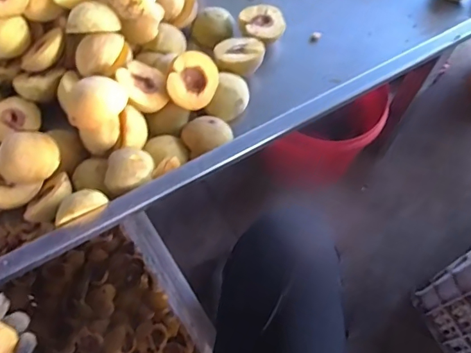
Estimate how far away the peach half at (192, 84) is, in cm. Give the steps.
Opposite edges: (192, 50), (192, 111)
Physical size ≈ 7.7 cm
Apparent size = 111 - 50 = 61 px
Focal length ≈ 460 px
Depth = focal length * physical size / apparent size = 460 * 7.7 / 61 = 58.1 cm
